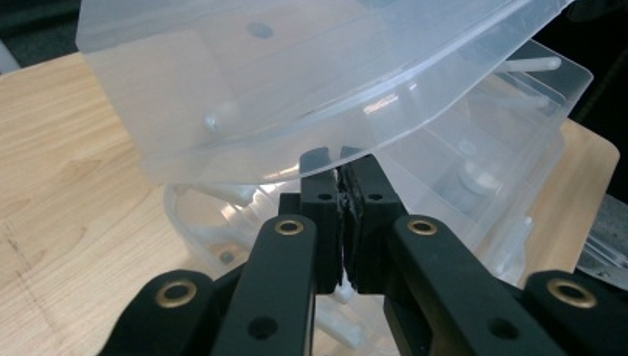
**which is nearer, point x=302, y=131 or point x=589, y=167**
point x=302, y=131

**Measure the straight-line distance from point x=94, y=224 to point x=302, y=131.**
27.8 cm

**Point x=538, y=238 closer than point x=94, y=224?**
no

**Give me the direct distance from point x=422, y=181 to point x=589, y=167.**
26.5 cm

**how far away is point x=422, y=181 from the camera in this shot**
37.6 cm

